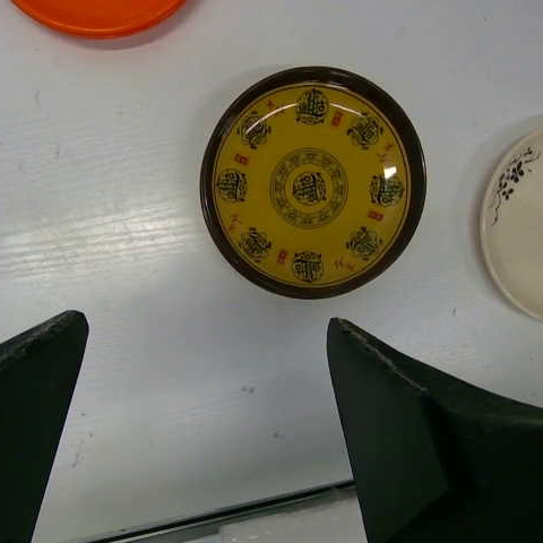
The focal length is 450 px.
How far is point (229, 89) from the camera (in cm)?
30.6
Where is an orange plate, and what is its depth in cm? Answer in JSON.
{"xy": [79, 17], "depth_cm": 28.7}
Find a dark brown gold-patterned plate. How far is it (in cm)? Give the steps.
Location: (313, 169)
Endpoints: (210, 233), (414, 131)
Span in the image = sqrt((414 - 210)^2 + (233 - 131)^2) = 228 px
Real span ≈ 15.4 cm
Depth = focal length * real span / span in the image = 450 * 15.4 / 228 = 30.4 cm
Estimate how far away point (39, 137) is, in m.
0.297
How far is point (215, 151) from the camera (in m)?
0.295
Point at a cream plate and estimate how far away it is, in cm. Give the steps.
Location: (532, 214)
Endpoints: (532, 132), (532, 315)
Span in the image = 315 - 132 = 183 px
Real span ≈ 13.3 cm
Depth = focal length * real span / span in the image = 450 * 13.3 / 183 = 32.7 cm
